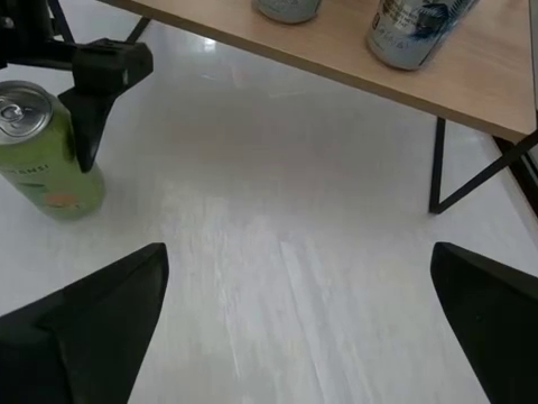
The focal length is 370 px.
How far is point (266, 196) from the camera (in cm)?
38.5
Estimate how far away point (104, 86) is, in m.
0.228
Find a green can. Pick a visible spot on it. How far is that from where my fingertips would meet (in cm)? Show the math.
Where the fingertips would meet: at (305, 264), depth ≈ 10.9 cm
Green can: at (33, 149), depth ≈ 24.1 cm
Forward = object depth − fingertip depth = 24.1 − 10.9 = 13.2 cm
Right of the fingertips ≈ -16.9 cm
Down from the fingertips ≈ -5.3 cm
Total distance = √(forward² + right² + down²) = √(13.2² + (-16.9)² + (-5.3)²) = 22.1 cm
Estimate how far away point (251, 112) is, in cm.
43.0
